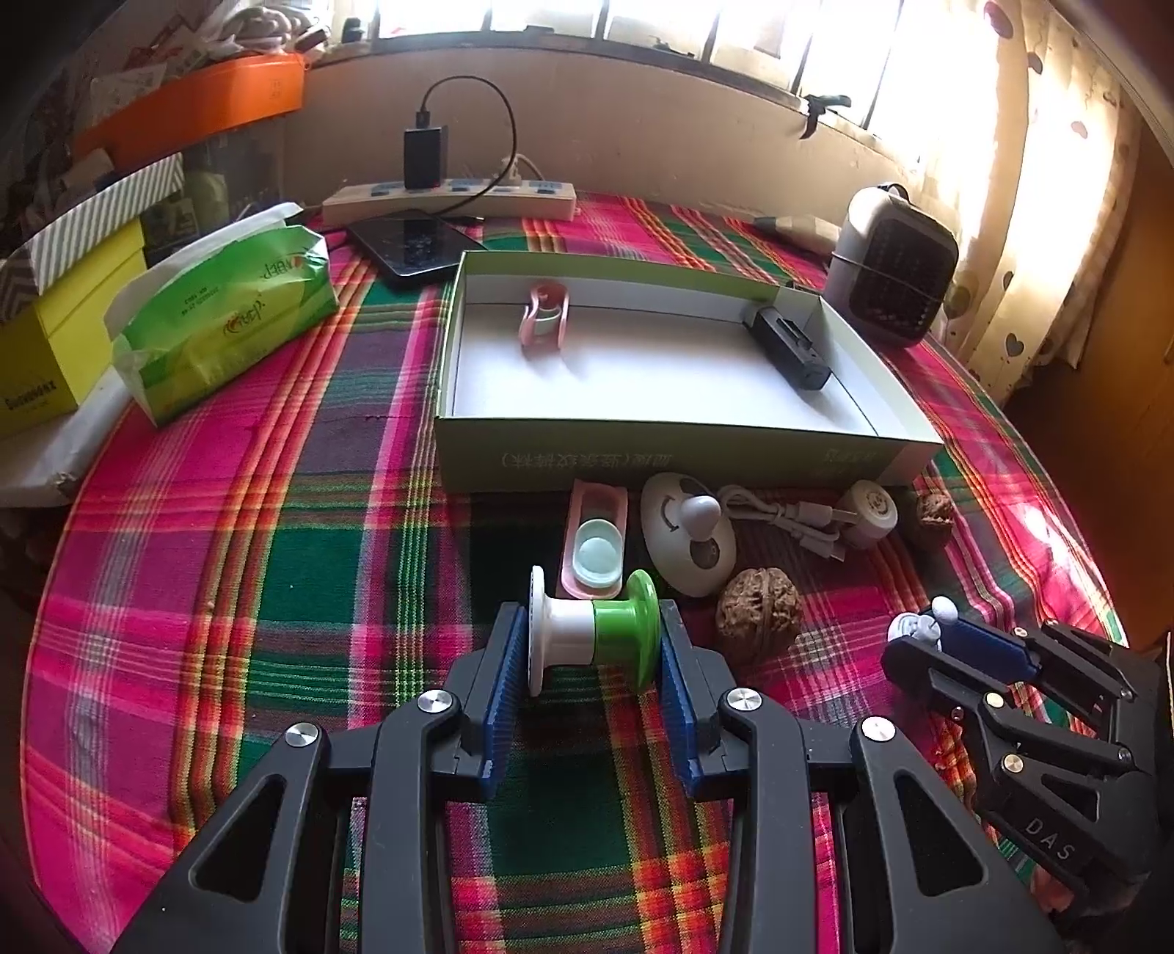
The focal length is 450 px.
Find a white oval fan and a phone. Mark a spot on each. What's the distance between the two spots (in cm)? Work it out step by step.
White oval fan: at (686, 543), depth ≈ 13.9 cm
Phone: at (414, 246), depth ≈ 27.7 cm
Gap across the image ≈ 25.3 cm
Depth gap = 27.7 − 13.9 = 13.8 cm
Total distance = √(gap across the image² + depth gap²) = √(25.3² + 13.8²) = 28.8 cm
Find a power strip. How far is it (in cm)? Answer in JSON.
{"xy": [447, 198], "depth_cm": 34.2}
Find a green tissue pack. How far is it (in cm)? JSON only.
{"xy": [220, 315], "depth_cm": 16.4}
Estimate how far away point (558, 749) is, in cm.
11.3
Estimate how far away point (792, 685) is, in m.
0.13
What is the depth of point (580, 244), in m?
0.33
